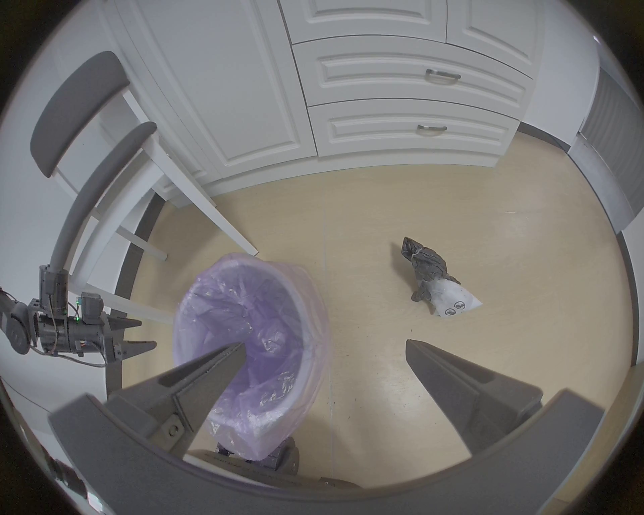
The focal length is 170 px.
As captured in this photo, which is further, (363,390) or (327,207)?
(327,207)

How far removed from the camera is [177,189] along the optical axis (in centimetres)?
62.3

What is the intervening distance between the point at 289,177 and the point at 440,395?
75.3cm

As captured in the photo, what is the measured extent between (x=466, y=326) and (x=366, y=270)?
0.30m

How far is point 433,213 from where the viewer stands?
49.1 centimetres

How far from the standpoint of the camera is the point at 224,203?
0.69m

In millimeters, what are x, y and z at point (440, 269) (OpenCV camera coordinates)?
(239, 24, 309)

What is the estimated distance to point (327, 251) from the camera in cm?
49.9

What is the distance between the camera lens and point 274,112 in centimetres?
41.6

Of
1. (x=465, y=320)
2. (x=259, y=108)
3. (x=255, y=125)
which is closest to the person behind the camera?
(x=465, y=320)

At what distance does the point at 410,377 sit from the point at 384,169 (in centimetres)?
67.5

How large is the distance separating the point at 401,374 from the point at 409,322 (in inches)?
4.88

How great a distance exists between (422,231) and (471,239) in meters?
0.17

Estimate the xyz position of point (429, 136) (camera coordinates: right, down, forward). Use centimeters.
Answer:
(37.2, -41.9, 46.3)

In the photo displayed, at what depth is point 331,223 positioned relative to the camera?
54.0 cm

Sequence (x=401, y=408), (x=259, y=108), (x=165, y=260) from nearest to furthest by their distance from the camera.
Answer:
(x=401, y=408) → (x=259, y=108) → (x=165, y=260)

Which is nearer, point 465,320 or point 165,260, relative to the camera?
point 465,320

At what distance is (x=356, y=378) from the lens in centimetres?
34.7

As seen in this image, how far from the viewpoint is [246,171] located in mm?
611

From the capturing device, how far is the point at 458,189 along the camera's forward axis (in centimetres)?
51.4

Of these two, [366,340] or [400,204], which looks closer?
[366,340]

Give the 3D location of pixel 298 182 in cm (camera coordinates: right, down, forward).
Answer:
(-9.3, -29.5, 64.9)

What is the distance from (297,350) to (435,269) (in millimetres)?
299
